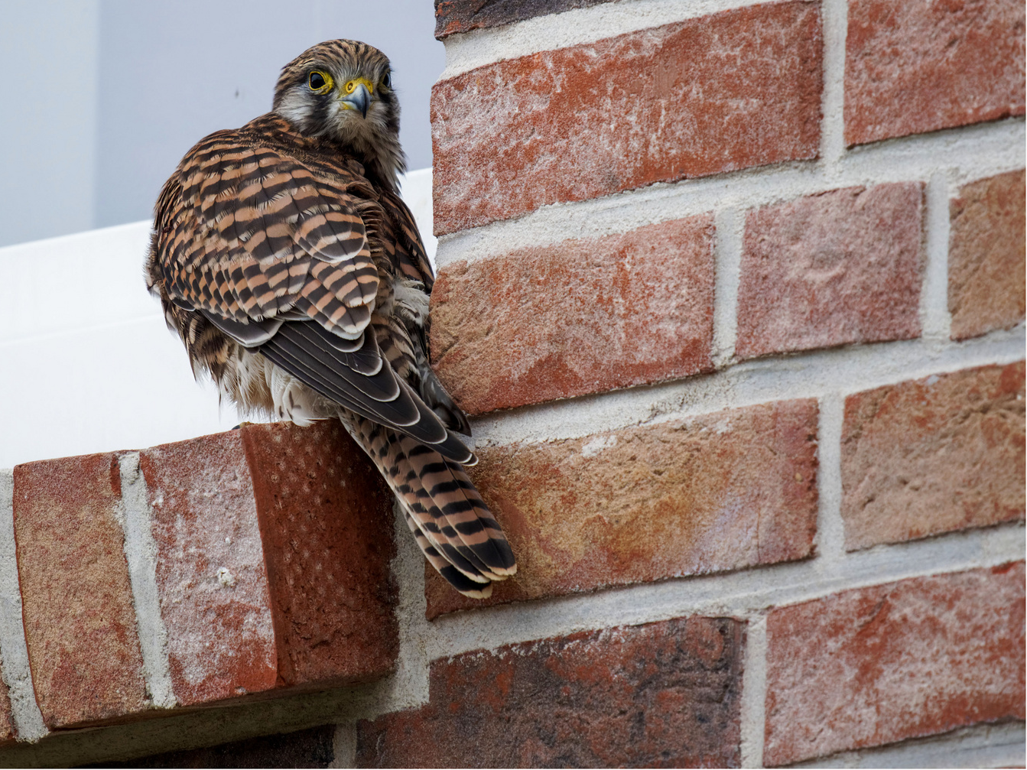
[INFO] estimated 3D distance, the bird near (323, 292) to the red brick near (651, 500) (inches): 8.1
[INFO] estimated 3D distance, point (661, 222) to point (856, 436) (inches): 4.8
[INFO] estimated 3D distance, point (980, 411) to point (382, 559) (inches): 10.9
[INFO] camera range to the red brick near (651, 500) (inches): 33.1
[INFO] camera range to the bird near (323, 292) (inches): 38.0
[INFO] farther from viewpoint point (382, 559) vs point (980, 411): point (382, 559)
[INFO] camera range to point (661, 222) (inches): 33.6
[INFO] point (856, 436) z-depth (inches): 31.6
